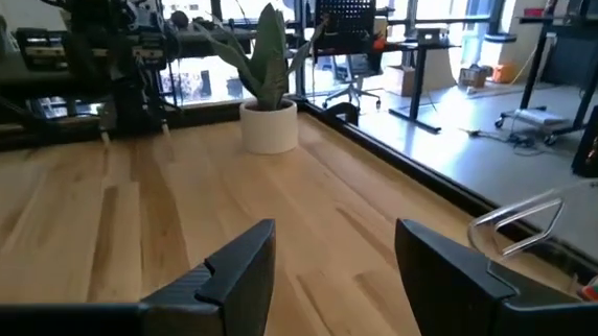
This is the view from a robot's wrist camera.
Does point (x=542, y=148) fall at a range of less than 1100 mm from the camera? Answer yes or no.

no

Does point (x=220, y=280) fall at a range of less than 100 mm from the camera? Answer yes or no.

yes

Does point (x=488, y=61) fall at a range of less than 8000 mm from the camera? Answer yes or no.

yes

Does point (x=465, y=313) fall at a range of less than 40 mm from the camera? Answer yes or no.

no

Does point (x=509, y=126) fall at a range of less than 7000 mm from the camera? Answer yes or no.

yes

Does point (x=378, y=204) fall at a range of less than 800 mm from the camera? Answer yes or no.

yes

